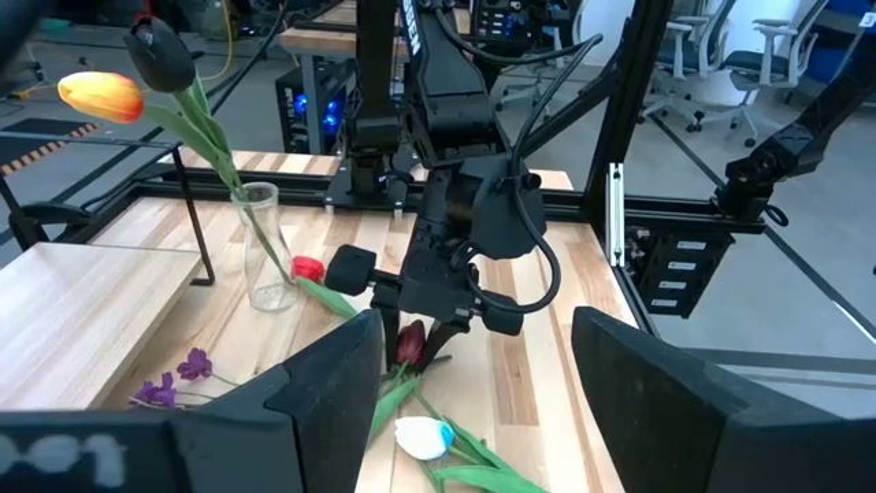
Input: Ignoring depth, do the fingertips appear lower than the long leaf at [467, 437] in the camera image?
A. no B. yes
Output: A.
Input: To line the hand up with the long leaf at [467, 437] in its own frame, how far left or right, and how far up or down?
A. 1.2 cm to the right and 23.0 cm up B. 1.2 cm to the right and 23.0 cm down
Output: B.
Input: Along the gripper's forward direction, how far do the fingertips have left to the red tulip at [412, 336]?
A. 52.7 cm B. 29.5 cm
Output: B.
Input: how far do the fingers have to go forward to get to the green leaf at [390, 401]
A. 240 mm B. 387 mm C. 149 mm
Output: A.
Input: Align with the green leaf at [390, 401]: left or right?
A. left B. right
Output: A.
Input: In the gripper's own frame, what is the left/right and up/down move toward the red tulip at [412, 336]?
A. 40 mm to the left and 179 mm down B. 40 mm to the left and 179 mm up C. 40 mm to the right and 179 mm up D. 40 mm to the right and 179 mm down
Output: A.
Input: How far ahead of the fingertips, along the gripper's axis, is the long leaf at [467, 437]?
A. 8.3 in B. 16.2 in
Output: A.
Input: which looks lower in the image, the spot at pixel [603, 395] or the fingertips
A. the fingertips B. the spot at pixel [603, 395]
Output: B.
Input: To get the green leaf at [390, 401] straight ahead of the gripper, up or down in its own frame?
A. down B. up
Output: A.
